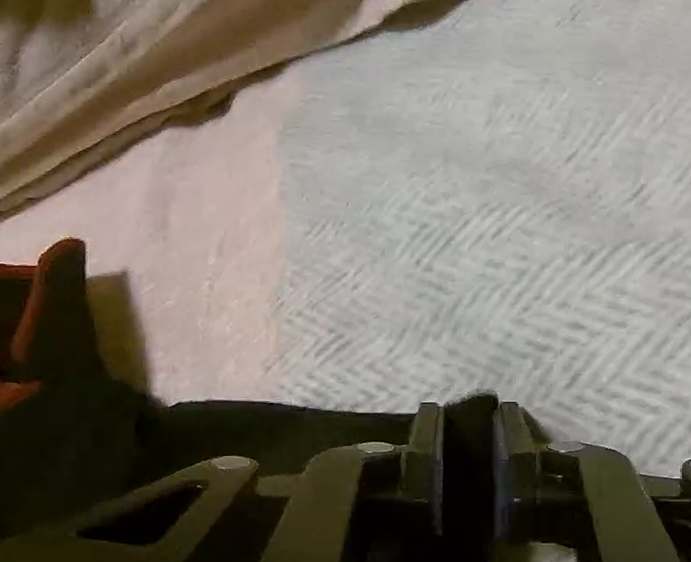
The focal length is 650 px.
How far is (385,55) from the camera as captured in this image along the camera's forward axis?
0.270 m

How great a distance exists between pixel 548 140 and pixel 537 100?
2.0 cm

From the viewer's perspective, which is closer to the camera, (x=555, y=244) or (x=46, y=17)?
(x=555, y=244)

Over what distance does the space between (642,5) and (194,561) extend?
0.222 m

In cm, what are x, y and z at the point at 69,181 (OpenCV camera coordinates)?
(-18.3, -6.2, 40.6)

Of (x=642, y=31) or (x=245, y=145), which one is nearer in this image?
(x=642, y=31)

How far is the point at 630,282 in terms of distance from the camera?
0.156 m

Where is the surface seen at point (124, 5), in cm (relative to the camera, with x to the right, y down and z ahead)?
(-12.3, -14.3, 32.1)

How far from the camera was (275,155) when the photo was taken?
0.277 metres

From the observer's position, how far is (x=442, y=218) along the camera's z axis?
0.203 metres

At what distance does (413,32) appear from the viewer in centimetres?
26.8

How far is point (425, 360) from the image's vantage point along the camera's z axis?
17.9cm

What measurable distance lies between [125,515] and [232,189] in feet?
0.715

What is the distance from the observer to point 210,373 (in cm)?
23.0

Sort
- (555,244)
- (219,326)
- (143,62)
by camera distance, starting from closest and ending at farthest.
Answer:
(555,244) < (219,326) < (143,62)

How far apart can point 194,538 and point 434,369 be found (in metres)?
0.111

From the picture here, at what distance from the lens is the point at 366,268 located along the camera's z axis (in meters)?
0.210

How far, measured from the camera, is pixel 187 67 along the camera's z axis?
0.331 meters

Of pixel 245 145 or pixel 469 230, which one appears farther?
pixel 245 145

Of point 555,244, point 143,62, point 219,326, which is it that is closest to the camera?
point 555,244

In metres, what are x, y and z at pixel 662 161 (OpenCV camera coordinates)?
(0.088, -0.033, 0.168)

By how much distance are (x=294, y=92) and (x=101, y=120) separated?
13.5cm

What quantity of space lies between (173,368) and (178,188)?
0.105m
